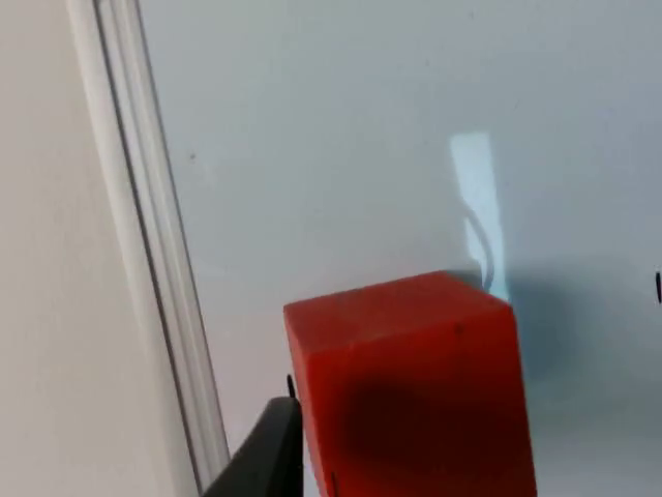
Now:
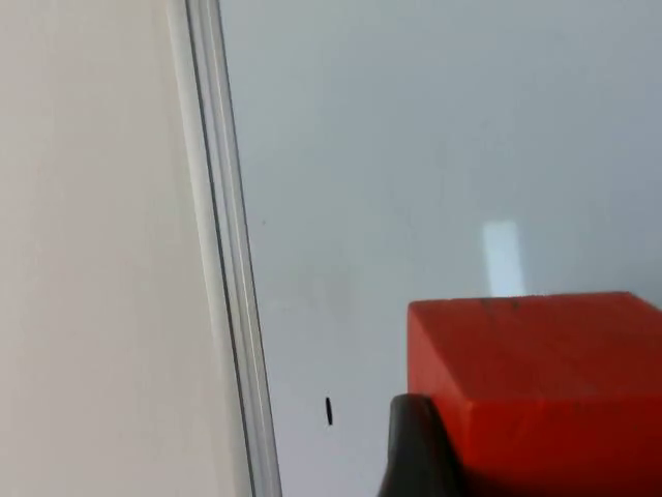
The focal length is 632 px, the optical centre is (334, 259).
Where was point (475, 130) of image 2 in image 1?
[469, 24]
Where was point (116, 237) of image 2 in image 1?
[1, 185]
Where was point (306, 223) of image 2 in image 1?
[255, 155]
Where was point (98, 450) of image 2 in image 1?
[10, 454]
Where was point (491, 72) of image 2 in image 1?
out of view
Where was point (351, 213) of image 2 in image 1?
[313, 141]
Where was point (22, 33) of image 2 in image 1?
out of view
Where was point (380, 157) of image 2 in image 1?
[347, 64]
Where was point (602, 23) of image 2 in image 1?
out of view
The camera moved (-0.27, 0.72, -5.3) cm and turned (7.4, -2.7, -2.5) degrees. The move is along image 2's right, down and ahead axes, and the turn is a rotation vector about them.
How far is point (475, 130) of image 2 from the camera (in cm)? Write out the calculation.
Match in image 1: (469, 24)
Lens distortion: small
Without the rotation = (469, 24) rotated by (-7.4, 2.7, 2.5) degrees = (503, 118)
Disparity in x = 503 − 475 = 28 px
Pixels from centre = 503 − 334 = 169 px
Depth = (focal length × move right − pixels from centre × move ahead) / disparity = (632 × (-0.27) − 169 × (-5.3)) / 28 = (-170.64 − (-895.7)) / 28 = 725.06 / 28 = 25.9 cm
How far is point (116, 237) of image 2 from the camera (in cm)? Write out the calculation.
Match in image 1: (1, 185)
Lens distortion: small
Without the rotation = (1, 185) rotated by (-7.4, 2.7, 2.5) degrees = (42, 254)
Disparity in x = 42 − 116 = -74 px
Pixels from centre = 42 − 334 = -292 px
Depth = (focal length × move right − pixels from centre × move ahead) / disparity = (632 × (-0.27) − (-292) × (-5.3)) / (-74) = (-170.64 − 1547.6) / (-74) = -1718.24 / (-74) = 23.2 cm
